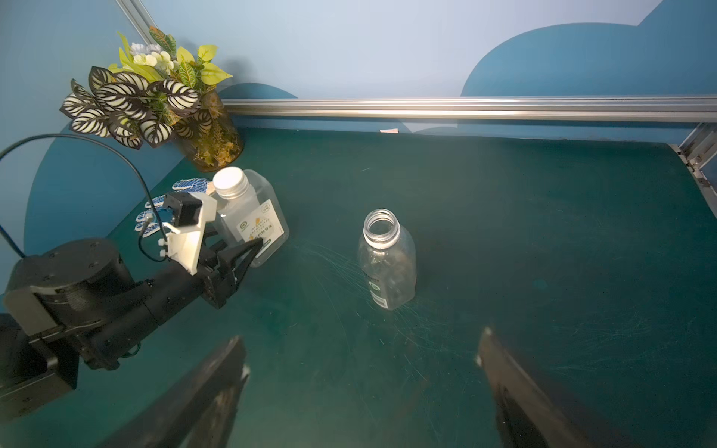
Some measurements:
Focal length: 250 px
Judging by eye, the white cap at pixel (x=230, y=182) is 33.9 cm from the camera.
For alignment with the white cap at pixel (x=230, y=182), the direction of travel is left.
The gap between the jaw tips and the round bottle at pixel (x=388, y=260) is about 19.3 cm.
The off-center distance of the rectangular bottle at pixel (x=267, y=225) from the gripper centerline is 14.8 cm to the left.
